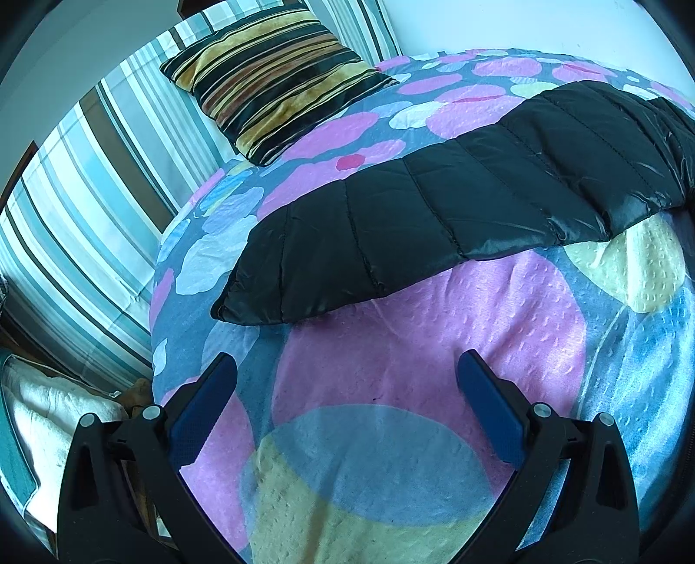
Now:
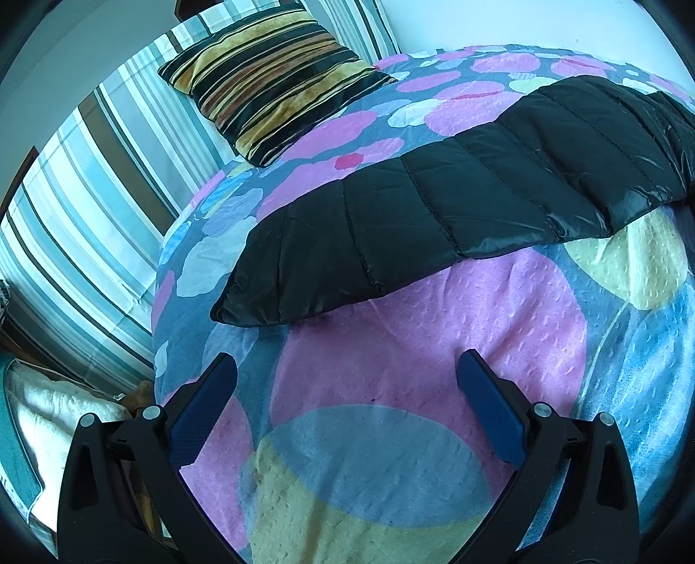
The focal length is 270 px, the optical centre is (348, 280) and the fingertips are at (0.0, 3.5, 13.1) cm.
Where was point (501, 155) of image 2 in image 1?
[502, 157]
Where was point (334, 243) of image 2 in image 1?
[337, 243]
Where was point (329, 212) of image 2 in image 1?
[332, 212]
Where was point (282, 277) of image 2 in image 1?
[285, 276]
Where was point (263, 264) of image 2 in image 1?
[265, 263]
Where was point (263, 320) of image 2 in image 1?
[265, 319]
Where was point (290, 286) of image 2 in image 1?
[293, 285]
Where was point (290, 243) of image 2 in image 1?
[293, 243]
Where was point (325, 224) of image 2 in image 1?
[327, 224]
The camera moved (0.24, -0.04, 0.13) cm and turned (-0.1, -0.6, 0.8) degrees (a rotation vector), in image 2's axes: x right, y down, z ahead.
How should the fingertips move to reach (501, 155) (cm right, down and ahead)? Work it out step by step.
Same point in image 1: (502, 157)
Lens distortion: too large to triangulate
Depth by eye: about 14.5 cm
Right of the camera: about 10.2 cm
Down from the camera: about -8.4 cm
From the fingertips = (right, down, depth) - fingertips = (10.2, -8.4, 14.5) - (0.0, 3.5, 13.1) = (10.2, -11.9, 1.4) cm
Between the fingers? no
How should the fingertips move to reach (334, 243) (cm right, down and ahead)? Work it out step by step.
Same point in image 1: (337, 243)
Lens distortion: small
With the camera's turn undone = (337, 243) rotated by (0.1, 0.6, -0.8) degrees = (339, 243)
Parallax in x = 339 - 334 = 5 px, too small to triangulate
Depth by eye: about 15.4 cm
Right of the camera = (x - centre x) * depth / focal length = (334 - 348) * 15.4 / 270 = -0.8 cm
Down from the camera = (y - centre y) * depth / focal length = (243 - 280) * 15.4 / 270 = -2.1 cm
From the fingertips = (right, down, depth) - fingertips = (-0.8, -2.1, 15.4) - (0.0, 3.5, 13.1) = (-0.8, -5.6, 2.3) cm
Between the fingers? no
